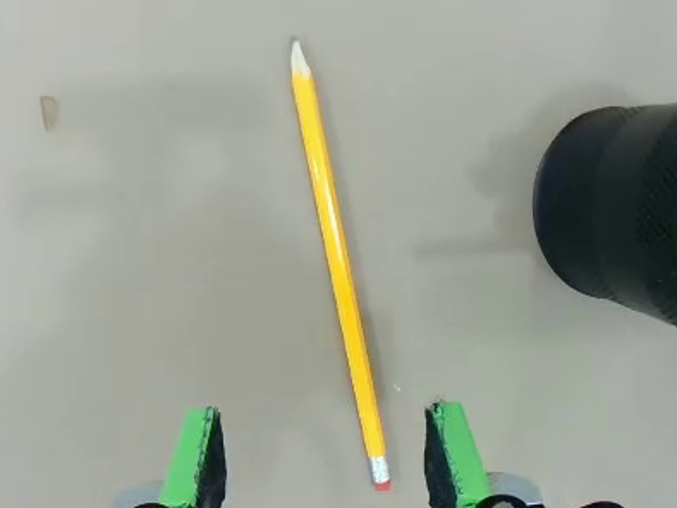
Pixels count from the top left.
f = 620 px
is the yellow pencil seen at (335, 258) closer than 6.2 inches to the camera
No.
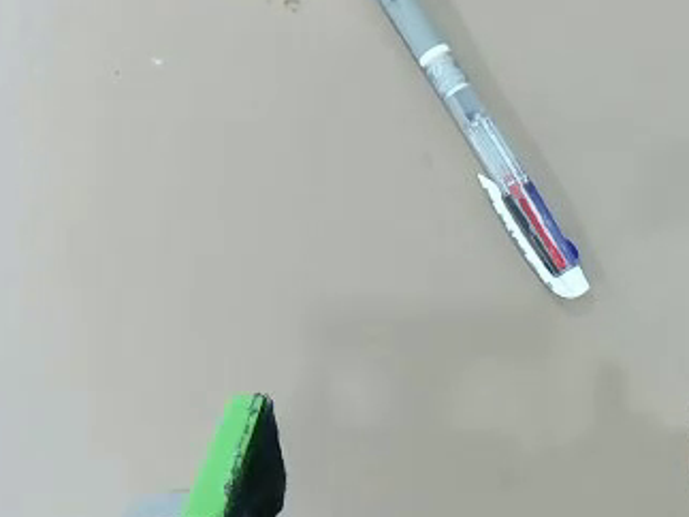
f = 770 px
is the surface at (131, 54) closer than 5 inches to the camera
No.
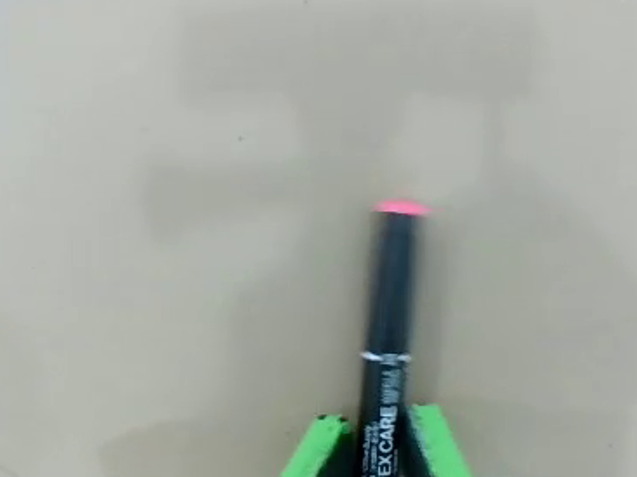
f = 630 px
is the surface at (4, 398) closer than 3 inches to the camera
No.
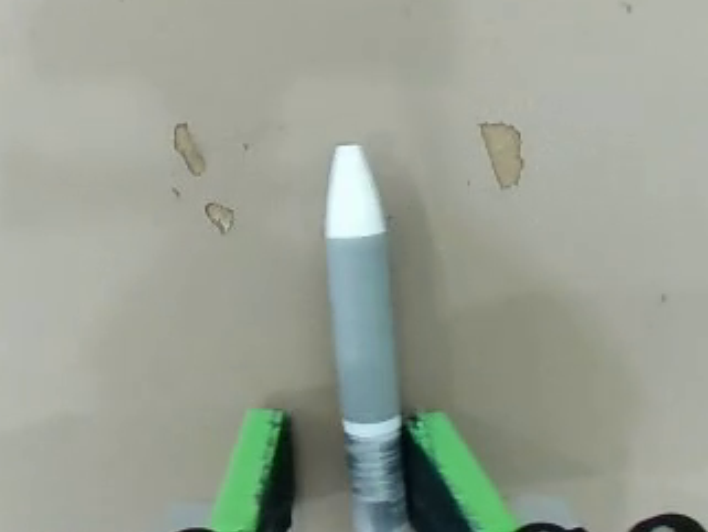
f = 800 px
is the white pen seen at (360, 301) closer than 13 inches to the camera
Yes.
